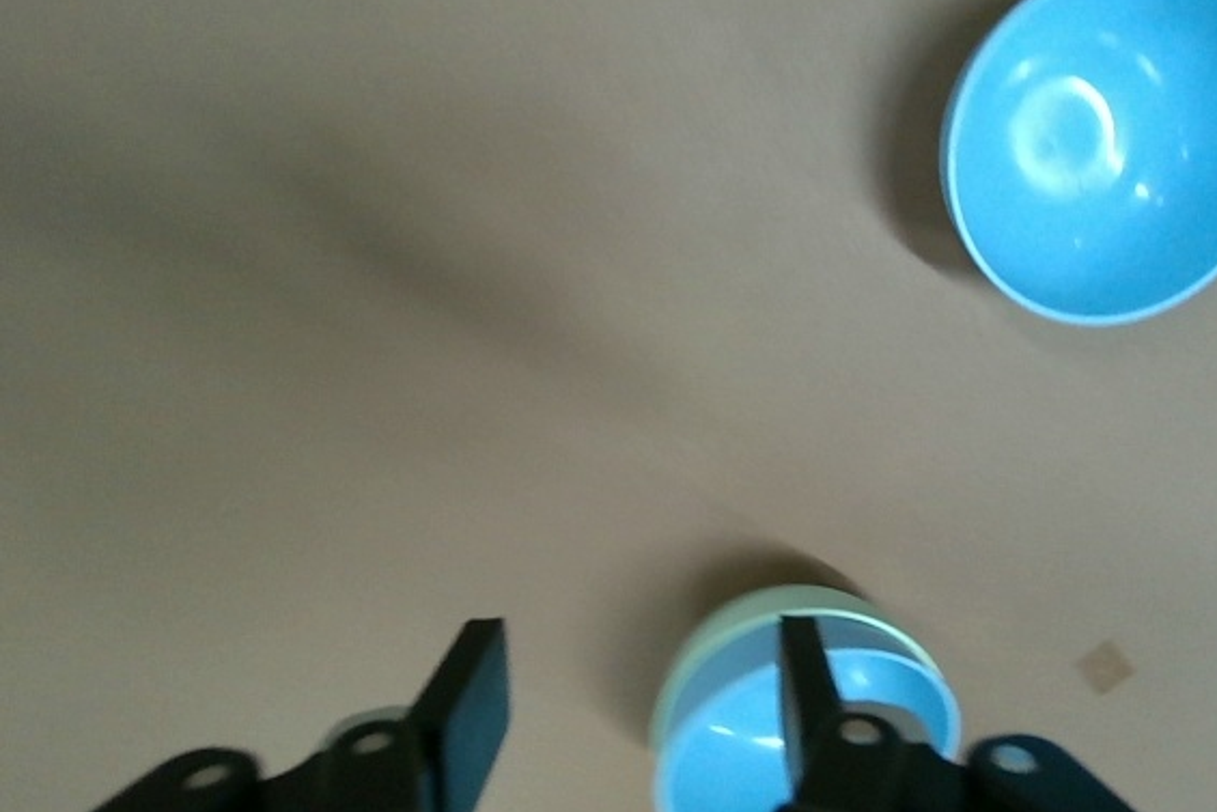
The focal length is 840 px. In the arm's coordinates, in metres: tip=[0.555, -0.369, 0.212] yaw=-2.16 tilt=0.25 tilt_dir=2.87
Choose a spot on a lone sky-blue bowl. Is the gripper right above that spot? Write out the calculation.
Lone sky-blue bowl: pixel (1118, 138)
Going straight down, the gripper lands at: (632, 328)
Error right in the image ~ 0.207 m
Error up in the image ~ 0.079 m
Image right, in the arm's axes = (cos(yaw), sin(yaw)) = (cos(-2.16), sin(-2.16)) = (-0.556, -0.831)
Image up, in the arm's axes = (-sin(yaw), cos(yaw)) = (0.831, -0.556)
Move = error right * image right + error up * image up = 0.207 * (-0.556, -0.831) + 0.079 * (0.831, -0.556) = (-0.049, -0.216) m
New position = tip + move = (0.555, -0.369) + (-0.049, -0.216) = (0.506, -0.585) m
Distance to move = sqrt((-0.049)**2 + (-0.216)**2) = 0.221 m
Lined up (within 0.02 m)? 0.221 >= 0.02, so no
